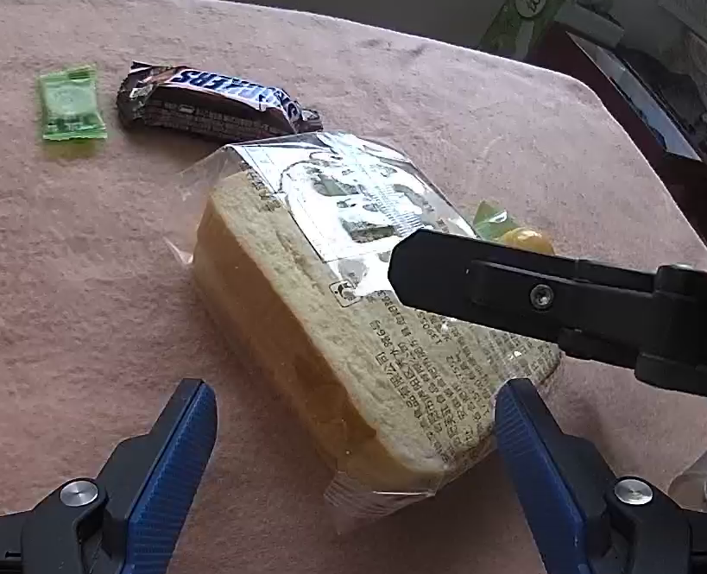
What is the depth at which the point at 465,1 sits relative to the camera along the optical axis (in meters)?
0.808

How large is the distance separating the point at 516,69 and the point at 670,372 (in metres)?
0.368

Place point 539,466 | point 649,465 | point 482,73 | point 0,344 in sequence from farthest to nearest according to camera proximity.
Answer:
1. point 482,73
2. point 649,465
3. point 0,344
4. point 539,466

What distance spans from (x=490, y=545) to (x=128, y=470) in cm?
11.1

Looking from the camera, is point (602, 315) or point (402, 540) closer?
point (602, 315)

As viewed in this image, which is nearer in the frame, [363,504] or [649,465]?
[363,504]

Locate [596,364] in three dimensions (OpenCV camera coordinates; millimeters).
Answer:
(104, 35, 210)

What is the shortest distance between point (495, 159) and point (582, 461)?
0.223 metres

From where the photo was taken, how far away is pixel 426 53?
32.6cm

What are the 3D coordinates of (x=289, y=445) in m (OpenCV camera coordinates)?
(-0.018, 0.044, 0.142)

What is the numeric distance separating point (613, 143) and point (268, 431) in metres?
0.357

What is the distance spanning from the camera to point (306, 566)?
4.84 inches

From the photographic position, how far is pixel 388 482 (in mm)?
121

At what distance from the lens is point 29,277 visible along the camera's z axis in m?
0.137

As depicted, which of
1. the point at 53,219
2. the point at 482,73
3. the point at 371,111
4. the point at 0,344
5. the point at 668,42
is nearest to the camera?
the point at 0,344

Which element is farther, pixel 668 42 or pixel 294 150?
pixel 668 42

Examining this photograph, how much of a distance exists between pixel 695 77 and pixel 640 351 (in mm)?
1268

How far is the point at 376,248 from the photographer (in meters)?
0.140

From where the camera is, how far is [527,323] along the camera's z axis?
0.102 meters

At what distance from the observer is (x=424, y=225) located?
155 millimetres

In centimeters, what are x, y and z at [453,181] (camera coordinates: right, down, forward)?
(4.9, -5.1, 25.1)

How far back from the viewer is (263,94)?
19.9 cm
